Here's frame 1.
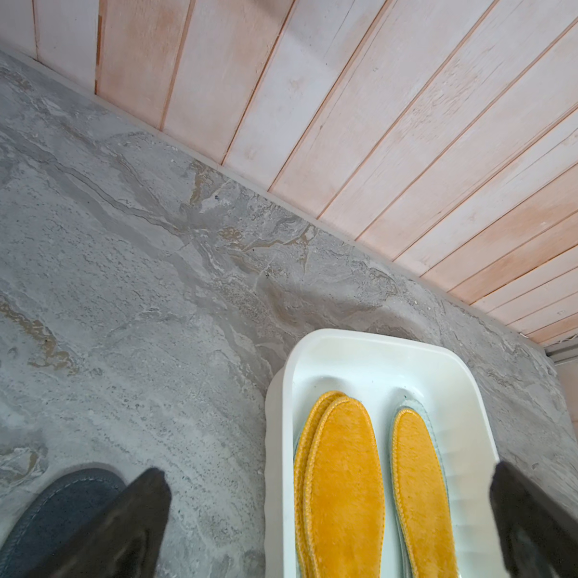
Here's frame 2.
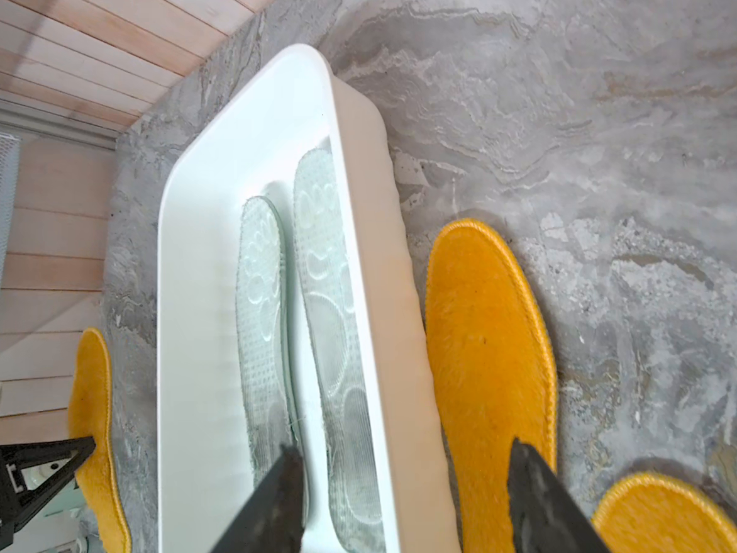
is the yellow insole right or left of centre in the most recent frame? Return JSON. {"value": "right"}
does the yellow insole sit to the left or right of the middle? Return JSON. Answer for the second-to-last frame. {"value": "right"}
